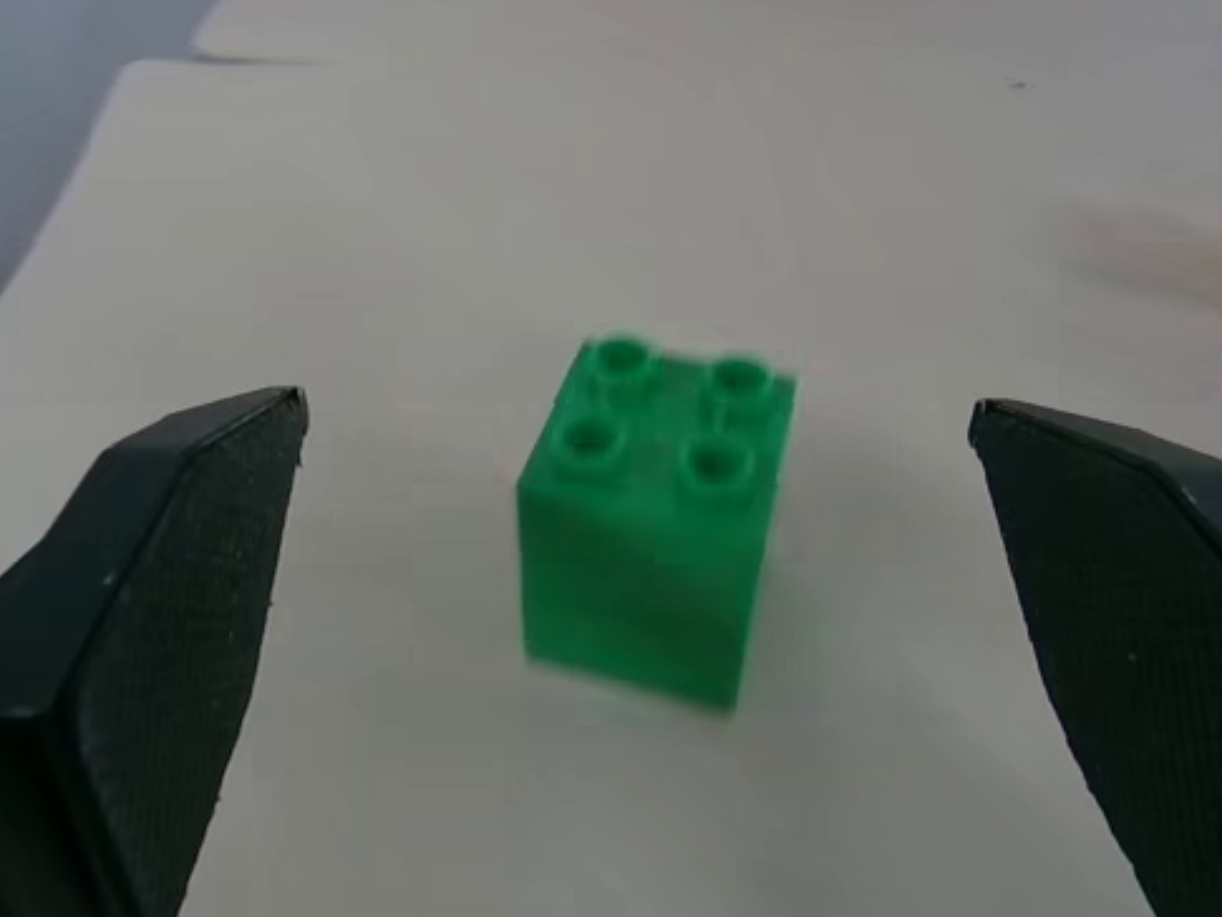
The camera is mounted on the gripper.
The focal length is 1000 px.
the green cube at 658,512 end-to-end length (mm): 47
the green cube at 658,512 distance from viewpoint (mm): 126
the green cube at 658,512 est. width (mm): 32
